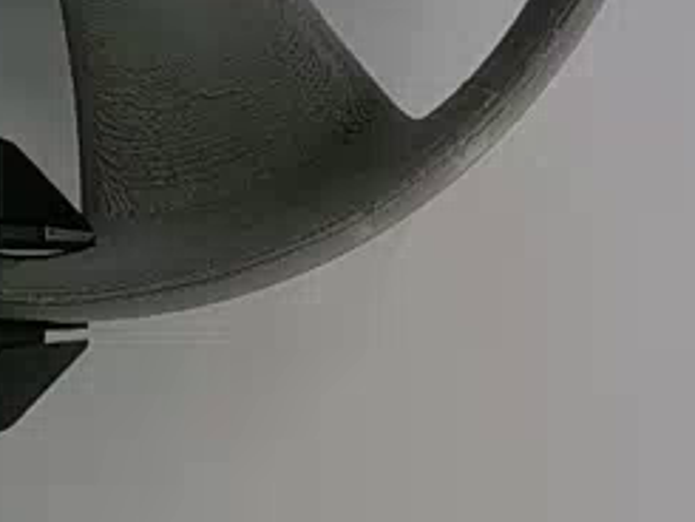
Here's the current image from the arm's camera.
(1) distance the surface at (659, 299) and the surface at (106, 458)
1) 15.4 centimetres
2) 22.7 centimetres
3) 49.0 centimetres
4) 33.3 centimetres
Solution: 2
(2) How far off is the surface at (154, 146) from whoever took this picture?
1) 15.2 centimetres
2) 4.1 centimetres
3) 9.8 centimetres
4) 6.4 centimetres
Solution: 1
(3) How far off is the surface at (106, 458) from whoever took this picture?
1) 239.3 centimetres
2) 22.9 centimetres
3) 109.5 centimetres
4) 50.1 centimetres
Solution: 2
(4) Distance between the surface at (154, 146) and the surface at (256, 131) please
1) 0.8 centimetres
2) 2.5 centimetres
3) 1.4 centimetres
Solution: 2
